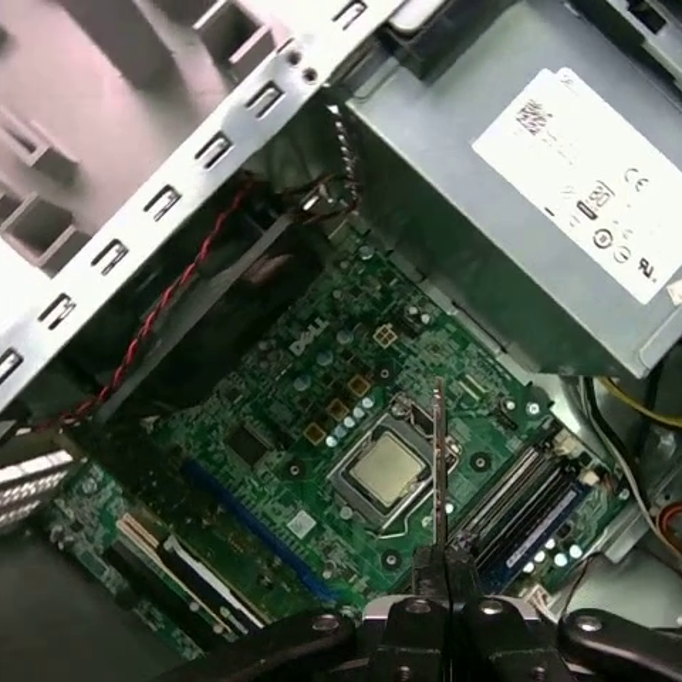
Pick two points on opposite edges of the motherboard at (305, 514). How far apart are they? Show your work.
Physical size: about 19.4 cm
Opposite edges: (199, 595), (501, 366)
Size in the image = sqrt((501 - 199)^2 + (595 - 366)^2) = 379 px
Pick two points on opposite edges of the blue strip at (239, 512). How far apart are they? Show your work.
Physical size: about 11.6 cm
Opposite edges: (184, 461), (335, 602)
Size in the image = sqrt((335 - 184)^2 + (602 - 461)^2) = 207 px
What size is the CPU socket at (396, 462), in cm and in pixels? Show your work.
Physical size: about 5.6 cm
Opposite edges: (352, 507), (422, 436)
Size in the image = sqrt((422 - 352)^2 + (507 - 436)^2) = 100 px
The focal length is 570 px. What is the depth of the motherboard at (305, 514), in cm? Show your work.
Depth = focal length * physical size / size in the image = 570 * 19.4 / 379 = 29.2 cm
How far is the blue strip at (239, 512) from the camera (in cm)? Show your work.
Depth = focal length * physical size / size in the image = 570 * 11.6 / 207 = 31.9 cm
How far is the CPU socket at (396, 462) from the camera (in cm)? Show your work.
Depth = focal length * physical size / size in the image = 570 * 5.6 / 100 = 31.9 cm
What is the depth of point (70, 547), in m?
0.316
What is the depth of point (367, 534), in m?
0.321
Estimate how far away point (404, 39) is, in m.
0.176
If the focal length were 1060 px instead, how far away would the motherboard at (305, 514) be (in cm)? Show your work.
Depth = focal length * physical size / size in the image = 1060 * 19.4 / 379 = 54.3 cm
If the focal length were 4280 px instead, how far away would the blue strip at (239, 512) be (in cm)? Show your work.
Depth = focal length * physical size / size in the image = 4280 * 11.6 / 207 = 239.8 cm
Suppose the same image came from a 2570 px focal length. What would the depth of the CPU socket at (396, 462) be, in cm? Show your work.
Depth = focal length * physical size / size in the image = 2570 * 5.6 / 100 = 143.9 cm
